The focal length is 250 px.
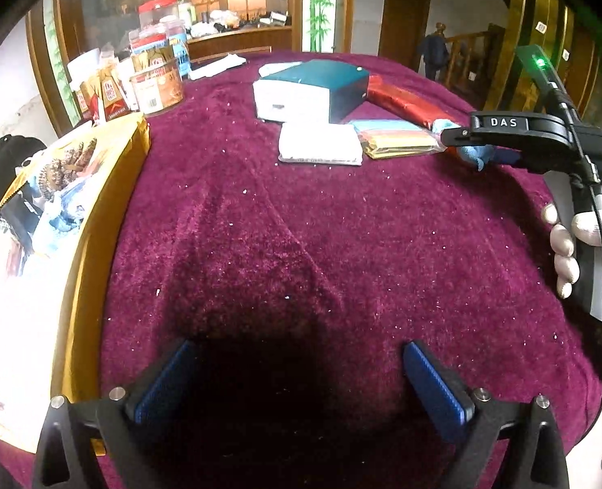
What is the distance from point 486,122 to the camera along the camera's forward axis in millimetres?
138

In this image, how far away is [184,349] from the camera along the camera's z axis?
0.09m

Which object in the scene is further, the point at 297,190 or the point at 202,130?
the point at 202,130

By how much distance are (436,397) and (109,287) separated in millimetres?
186

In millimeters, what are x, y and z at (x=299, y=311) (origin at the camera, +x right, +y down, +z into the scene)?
(-1, 33, 122)

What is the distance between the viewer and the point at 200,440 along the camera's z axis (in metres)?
0.08

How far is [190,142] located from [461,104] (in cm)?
51.2

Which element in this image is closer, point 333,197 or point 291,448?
point 291,448

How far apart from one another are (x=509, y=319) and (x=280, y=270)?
0.499 ft

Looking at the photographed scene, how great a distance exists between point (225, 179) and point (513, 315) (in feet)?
0.77

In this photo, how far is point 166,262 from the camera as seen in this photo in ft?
0.46

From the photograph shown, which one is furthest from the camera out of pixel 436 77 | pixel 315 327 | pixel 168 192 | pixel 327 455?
pixel 436 77

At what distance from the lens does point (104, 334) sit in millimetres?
107

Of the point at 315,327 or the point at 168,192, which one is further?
the point at 168,192

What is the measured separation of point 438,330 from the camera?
4.51 inches

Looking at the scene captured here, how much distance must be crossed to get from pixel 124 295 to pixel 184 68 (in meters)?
0.51

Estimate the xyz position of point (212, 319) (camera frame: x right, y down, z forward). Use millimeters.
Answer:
(-45, 38, 118)

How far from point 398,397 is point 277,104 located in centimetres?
26.9

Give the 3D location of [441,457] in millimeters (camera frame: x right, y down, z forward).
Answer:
(68, 99, 71)

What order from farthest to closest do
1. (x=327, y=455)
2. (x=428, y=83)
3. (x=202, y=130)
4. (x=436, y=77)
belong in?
1. (x=436, y=77)
2. (x=428, y=83)
3. (x=202, y=130)
4. (x=327, y=455)

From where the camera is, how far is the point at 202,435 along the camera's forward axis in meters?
0.08

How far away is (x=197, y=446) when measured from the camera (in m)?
0.08

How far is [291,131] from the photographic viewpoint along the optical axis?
20.3cm
